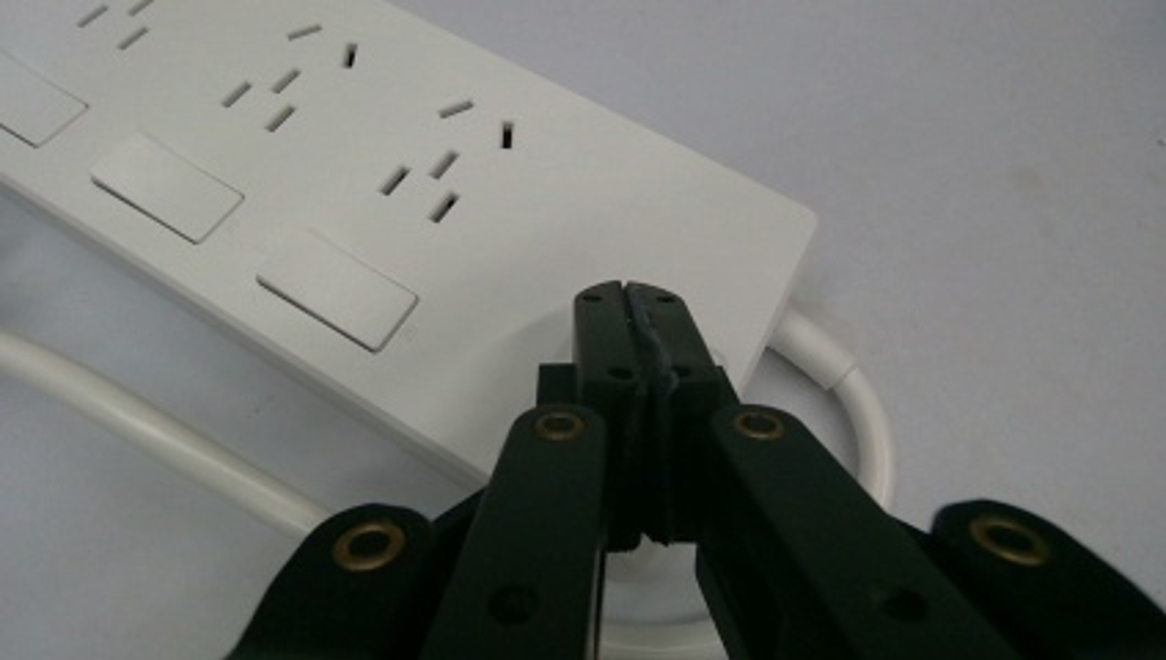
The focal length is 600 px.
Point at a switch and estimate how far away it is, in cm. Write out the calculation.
Position in the image: (144, 171)
Endpoints: (149, 214), (184, 158)
Size in pixels = sqrt((184 - 149)^2 + (214 - 158)^2) = 66 px
True size: about 1.4 cm
Depth = focal length * true size / size in pixels = 600 * 1.4 / 66 = 12.7 cm
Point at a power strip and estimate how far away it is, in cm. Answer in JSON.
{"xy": [369, 193], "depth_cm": 12.4}
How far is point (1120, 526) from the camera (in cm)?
12.9
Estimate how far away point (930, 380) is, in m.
0.14
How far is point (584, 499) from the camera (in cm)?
6.2
